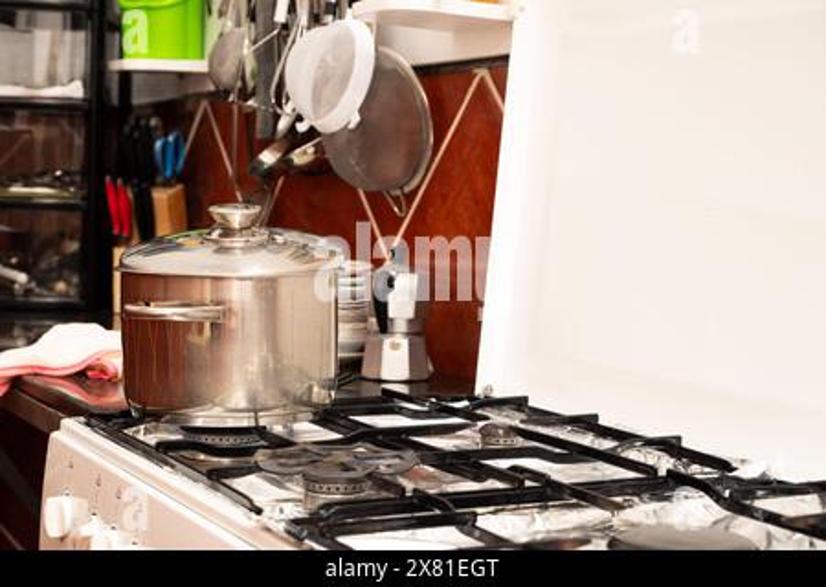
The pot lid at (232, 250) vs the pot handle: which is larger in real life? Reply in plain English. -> For the pot handle versus the pot lid at (232, 250), the larger object is the pot lid.
